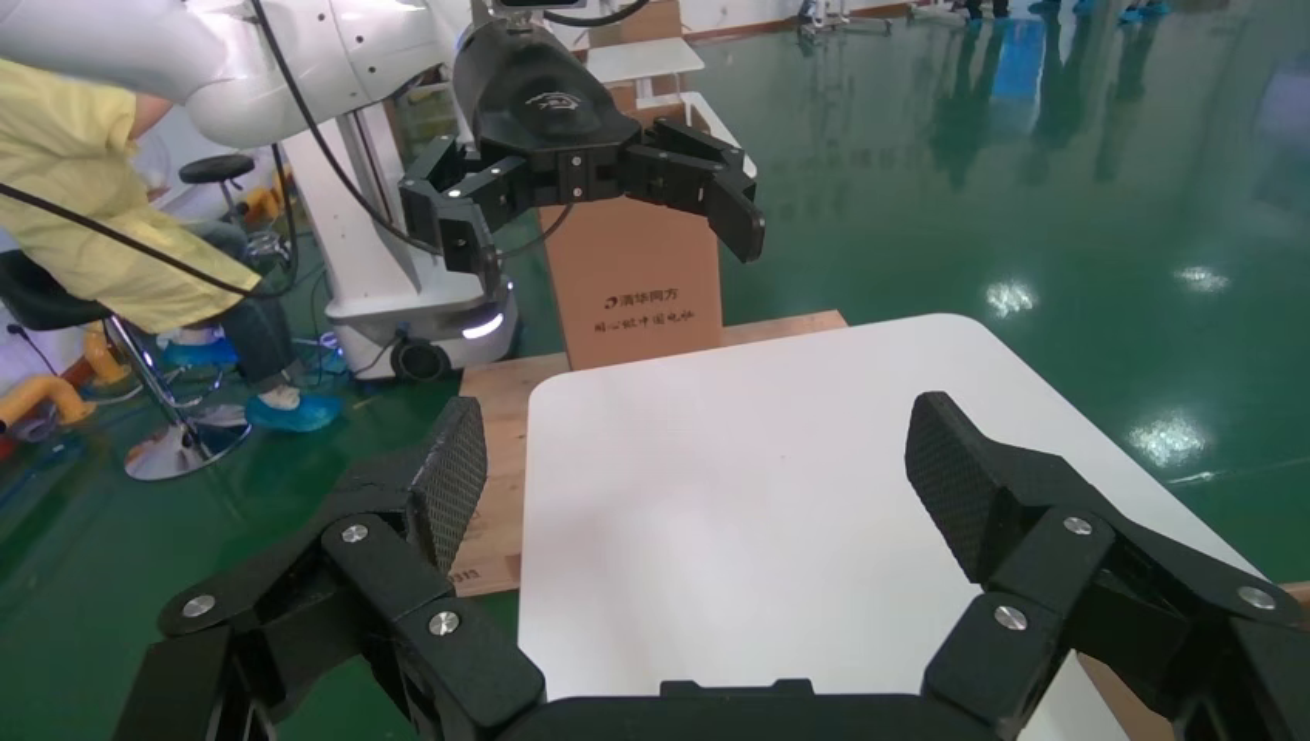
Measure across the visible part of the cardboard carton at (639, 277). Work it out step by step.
Actual size: about 32.1 cm
Opposite edges: (553, 292), (718, 265)
Apparent size = sqrt((718 - 553)^2 + (292 - 265)^2) = 167 px
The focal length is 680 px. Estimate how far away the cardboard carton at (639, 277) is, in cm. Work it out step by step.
Distance = focal length * actual size / apparent size = 680 * 32.1 / 167 = 130.7 cm
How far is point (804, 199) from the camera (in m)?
2.608
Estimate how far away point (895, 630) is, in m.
0.488
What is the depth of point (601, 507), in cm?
59.6
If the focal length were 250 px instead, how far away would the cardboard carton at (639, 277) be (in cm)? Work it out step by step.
Distance = focal length * actual size / apparent size = 250 * 32.1 / 167 = 48.1 cm
